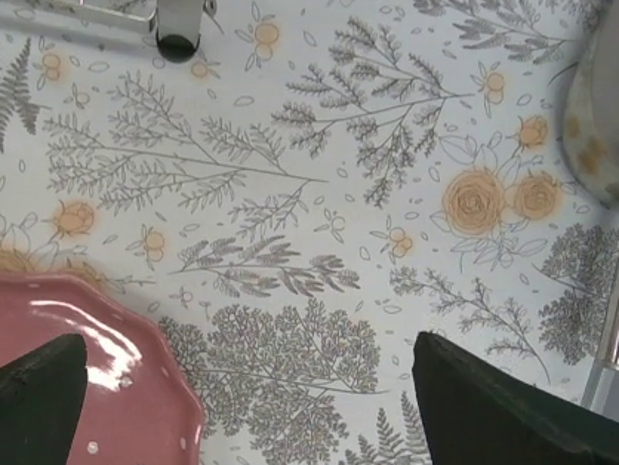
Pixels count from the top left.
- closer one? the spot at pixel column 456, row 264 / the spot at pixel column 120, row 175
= spot at pixel column 120, row 175
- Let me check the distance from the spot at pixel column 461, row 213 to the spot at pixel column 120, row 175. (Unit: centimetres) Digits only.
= 20.1
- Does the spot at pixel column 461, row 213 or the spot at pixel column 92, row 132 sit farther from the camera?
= spot at pixel column 461, row 213
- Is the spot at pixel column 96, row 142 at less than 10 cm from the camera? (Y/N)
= N
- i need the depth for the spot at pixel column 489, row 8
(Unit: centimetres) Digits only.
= 35.6
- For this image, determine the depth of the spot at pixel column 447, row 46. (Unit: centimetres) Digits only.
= 35.2
